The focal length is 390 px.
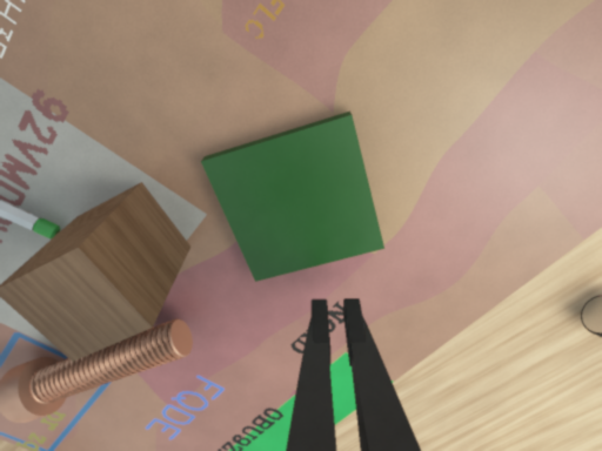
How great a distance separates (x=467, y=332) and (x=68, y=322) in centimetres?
19.3

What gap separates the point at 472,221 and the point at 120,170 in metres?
0.161

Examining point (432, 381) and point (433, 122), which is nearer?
point (433, 122)

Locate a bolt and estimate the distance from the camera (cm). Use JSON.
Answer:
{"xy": [67, 378], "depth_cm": 19.9}

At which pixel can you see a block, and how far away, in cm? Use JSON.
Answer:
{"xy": [100, 275], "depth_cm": 12.8}

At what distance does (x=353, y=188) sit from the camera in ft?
0.542

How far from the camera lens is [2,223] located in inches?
7.14

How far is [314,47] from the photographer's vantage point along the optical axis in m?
0.145

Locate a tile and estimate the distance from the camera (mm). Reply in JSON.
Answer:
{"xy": [298, 197], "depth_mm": 167}

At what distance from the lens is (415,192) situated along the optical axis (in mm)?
174

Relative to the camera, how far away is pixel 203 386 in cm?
23.5

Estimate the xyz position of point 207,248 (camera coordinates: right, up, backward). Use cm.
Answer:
(-4.6, -1.1, -18.8)

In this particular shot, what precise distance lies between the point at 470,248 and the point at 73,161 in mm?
186

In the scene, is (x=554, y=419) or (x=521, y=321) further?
(x=554, y=419)

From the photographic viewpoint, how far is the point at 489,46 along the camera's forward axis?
5.72 inches

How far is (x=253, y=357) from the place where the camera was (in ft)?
0.732

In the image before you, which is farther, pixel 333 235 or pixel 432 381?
pixel 432 381

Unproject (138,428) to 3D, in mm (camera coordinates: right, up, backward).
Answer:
(-107, -134, -254)

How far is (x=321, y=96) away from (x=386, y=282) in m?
0.098

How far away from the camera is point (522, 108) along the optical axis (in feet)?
0.512
